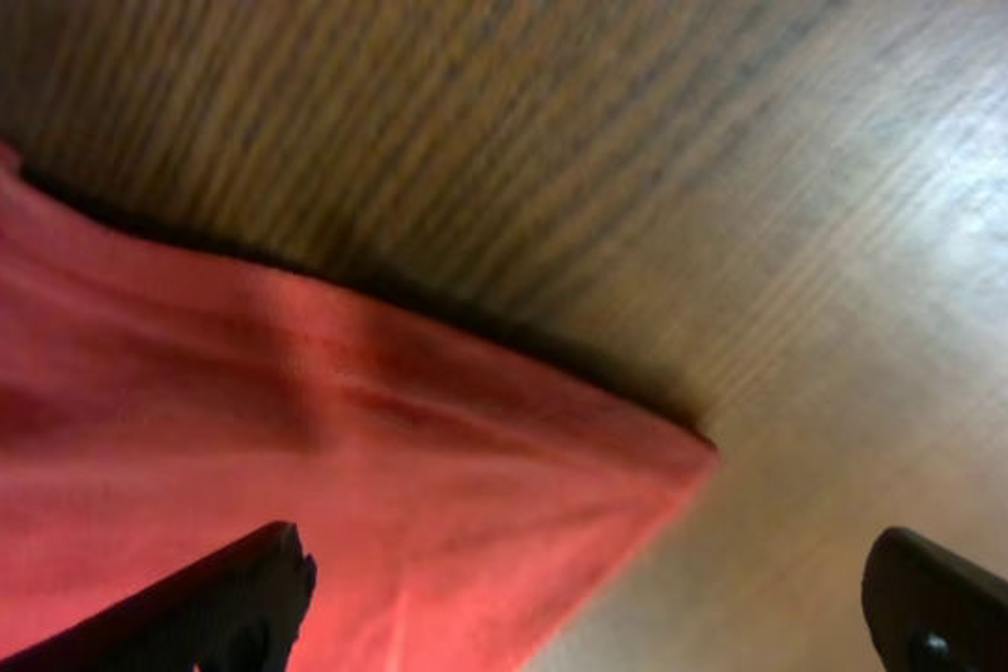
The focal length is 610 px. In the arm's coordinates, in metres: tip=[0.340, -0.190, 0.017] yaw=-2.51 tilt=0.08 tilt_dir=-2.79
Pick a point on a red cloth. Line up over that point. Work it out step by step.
Red cloth: at (228, 398)
Spot straight below the gripper: (575, 453)
Offset right in the picture ≈ -0.062 m
Offset up in the picture ≈ 0.015 m
Picture right, in the arm's axes = (cos(yaw), sin(yaw)) = (cos(-2.51), sin(-2.51)) = (-0.807, -0.590)
Picture up, in the arm's axes = (-sin(yaw), cos(yaw)) = (0.590, -0.807)
Move = offset right × picture right + offset up × picture up = -0.062 × (-0.807, -0.590) + 0.015 × (0.590, -0.807) = (0.059, 0.024) m
Target = tip + move = (0.340, -0.190) + (0.059, 0.024) = (0.399, -0.166) m
Length of the move = √(0.059² + 0.024²) = 0.064 m
Lined up before the move (within 0.02 m)? 0.064 ≥ 0.02, so no
